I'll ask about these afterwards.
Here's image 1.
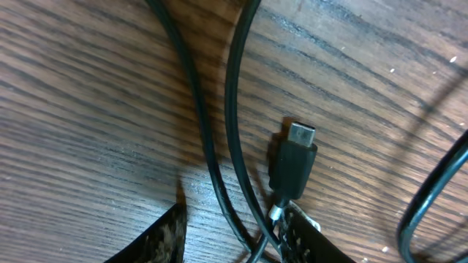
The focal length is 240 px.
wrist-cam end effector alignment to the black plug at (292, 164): 0.8 inches right, then 1.0 inches up
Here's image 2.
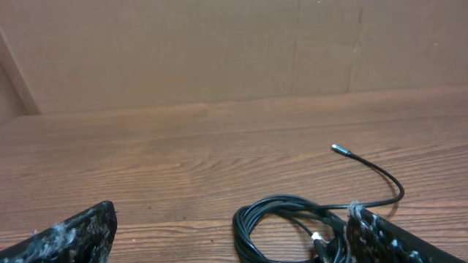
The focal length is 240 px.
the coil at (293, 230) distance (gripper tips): 8.3 inches
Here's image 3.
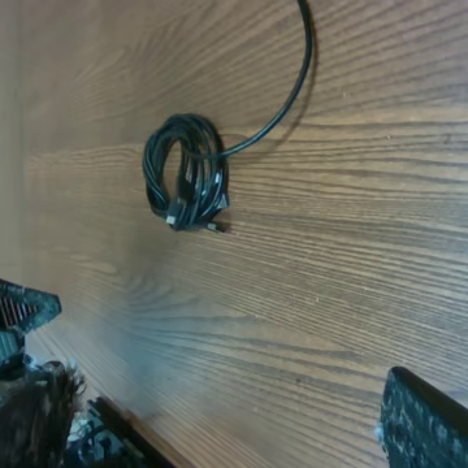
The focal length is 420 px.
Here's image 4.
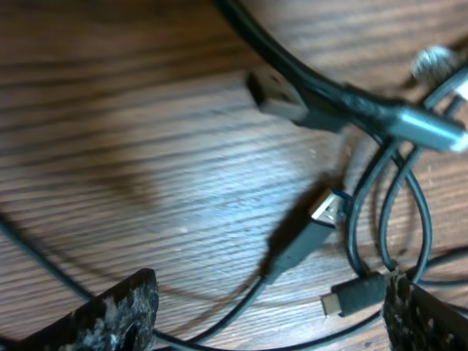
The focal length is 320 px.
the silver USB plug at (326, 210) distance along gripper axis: 1.1 inches
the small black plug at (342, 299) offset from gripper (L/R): 1.2 inches right
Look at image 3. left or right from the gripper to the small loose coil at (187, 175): left
